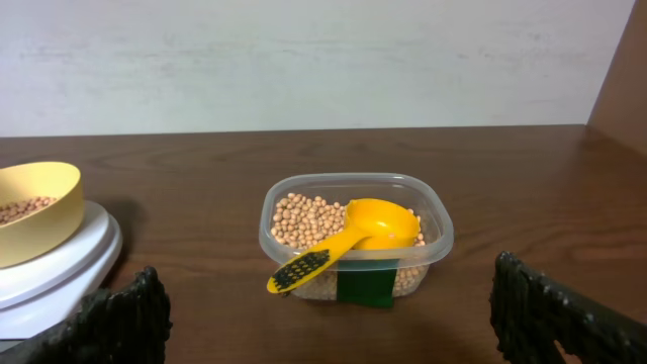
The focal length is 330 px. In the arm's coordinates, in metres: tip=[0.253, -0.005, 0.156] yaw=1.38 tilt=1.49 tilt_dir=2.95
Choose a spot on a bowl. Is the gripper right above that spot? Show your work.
Bowl: at (32, 234)
Going straight down, the gripper lands: below the picture
Error right in the picture ~ -0.232 m
Error up in the picture ~ 0.141 m
Picture right, in the arm's axes = (cos(yaw), sin(yaw)) = (cos(1.38), sin(1.38)) = (0.190, 0.982)
Picture up, in the arm's axes = (-sin(yaw), cos(yaw)) = (-0.982, 0.190)
Move = error right * picture right + error up * picture up = -0.232 * (0.190, 0.982) + 0.141 * (-0.982, 0.190) = (-0.183, -0.201) m
Target = tip + move = (0.253, -0.005) + (-0.183, -0.201) = (0.070, -0.206) m
Length of the move = sqrt((-0.183)**2 + (-0.201)**2) = 0.272 m
Lined up (within 0.02 m)? 0.272 >= 0.02, so no
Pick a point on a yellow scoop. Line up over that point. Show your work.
Yellow scoop: at (382, 226)
Going straight down, the gripper lands: below the picture
Error right in the picture ~ 0.050 m
Error up in the picture ~ 0.150 m
Picture right, in the arm's axes = (cos(yaw), sin(yaw)) = (cos(1.38), sin(1.38)) = (0.190, 0.982)
Picture up, in the arm's axes = (-sin(yaw), cos(yaw)) = (-0.982, 0.190)
Move = error right * picture right + error up * picture up = 0.050 * (0.190, 0.982) + 0.150 * (-0.982, 0.190) = (-0.138, 0.078) m
Target = tip + move = (0.253, -0.005) + (-0.138, 0.078) = (0.115, 0.073) m
Length of the move = sqrt((-0.138)**2 + 0.078**2) = 0.159 m
Lined up to begin with (within 0.02 m)? 0.159 >= 0.02, so no
